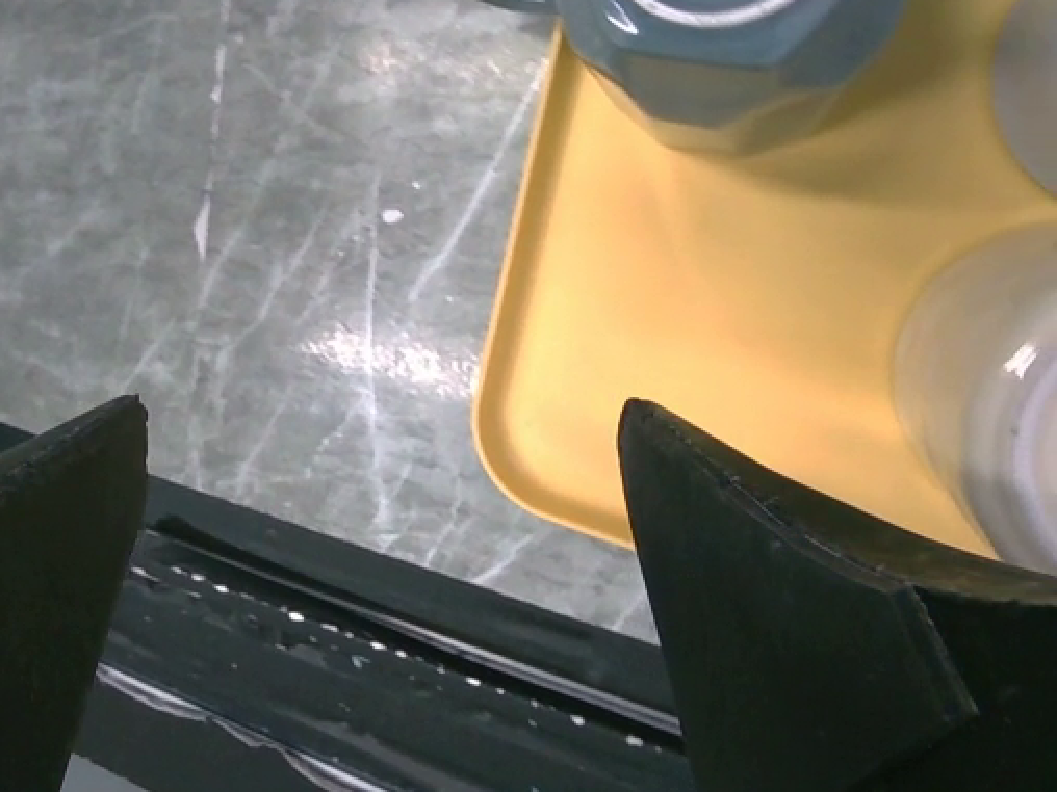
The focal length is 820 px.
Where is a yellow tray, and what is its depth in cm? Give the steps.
Position in the image: (739, 292)
Endpoints: (536, 129), (1002, 228)
Size in the image = sqrt((1002 - 536)^2 + (228 - 129)^2) = 476 px
Physical size ≈ 14.0 cm
Depth = focal length * physical size / size in the image = 820 * 14.0 / 476 = 24.1 cm
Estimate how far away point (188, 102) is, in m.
0.339
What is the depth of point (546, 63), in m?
0.280
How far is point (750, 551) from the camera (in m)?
0.092
